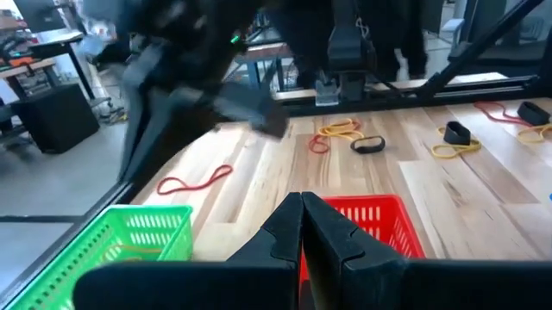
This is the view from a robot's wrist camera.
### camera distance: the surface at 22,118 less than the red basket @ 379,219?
No

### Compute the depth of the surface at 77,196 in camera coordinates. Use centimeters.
214 cm

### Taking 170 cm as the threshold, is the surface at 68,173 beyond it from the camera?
Yes

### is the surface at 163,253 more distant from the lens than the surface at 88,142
No

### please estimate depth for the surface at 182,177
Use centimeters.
47 cm

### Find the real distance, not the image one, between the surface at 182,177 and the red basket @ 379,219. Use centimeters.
33 cm

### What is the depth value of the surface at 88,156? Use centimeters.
277 cm

